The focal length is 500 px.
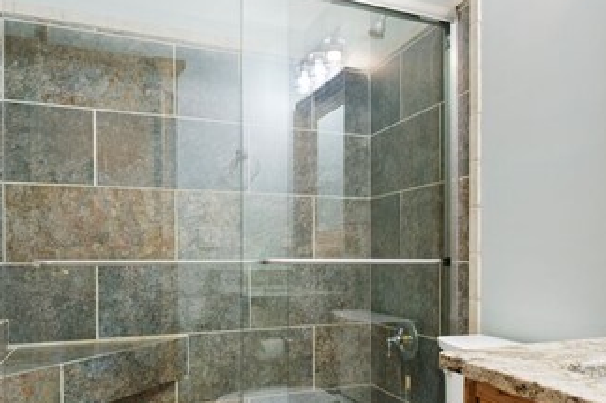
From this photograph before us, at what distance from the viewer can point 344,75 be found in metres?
2.10

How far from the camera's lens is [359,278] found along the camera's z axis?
202 centimetres

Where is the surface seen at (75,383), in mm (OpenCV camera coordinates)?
(-806, 662, 1830)

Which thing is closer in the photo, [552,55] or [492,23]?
[552,55]

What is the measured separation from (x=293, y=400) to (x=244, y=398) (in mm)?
189

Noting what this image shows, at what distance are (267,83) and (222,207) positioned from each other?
0.50m

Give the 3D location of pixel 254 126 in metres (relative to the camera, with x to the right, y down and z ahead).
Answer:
(-0.17, -0.27, 1.96)

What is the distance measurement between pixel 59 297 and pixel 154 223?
436mm

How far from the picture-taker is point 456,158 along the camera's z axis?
183 centimetres

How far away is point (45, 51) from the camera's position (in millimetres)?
2016

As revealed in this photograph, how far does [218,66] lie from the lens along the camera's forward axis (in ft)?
6.73

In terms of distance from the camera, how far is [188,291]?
204 centimetres

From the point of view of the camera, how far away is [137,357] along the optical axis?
2.01m

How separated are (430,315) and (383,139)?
0.75 m

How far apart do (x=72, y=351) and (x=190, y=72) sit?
1161 mm

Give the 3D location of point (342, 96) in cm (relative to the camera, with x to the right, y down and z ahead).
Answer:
(17, -42, 211)

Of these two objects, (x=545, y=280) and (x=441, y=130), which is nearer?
(x=545, y=280)

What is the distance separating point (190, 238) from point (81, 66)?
0.76m

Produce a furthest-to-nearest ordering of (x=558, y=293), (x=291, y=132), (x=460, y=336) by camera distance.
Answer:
(x=291, y=132) > (x=460, y=336) > (x=558, y=293)

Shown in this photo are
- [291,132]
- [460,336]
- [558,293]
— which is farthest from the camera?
[291,132]

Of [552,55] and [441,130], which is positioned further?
[441,130]

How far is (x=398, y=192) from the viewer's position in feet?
6.71

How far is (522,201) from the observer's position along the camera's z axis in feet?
4.93
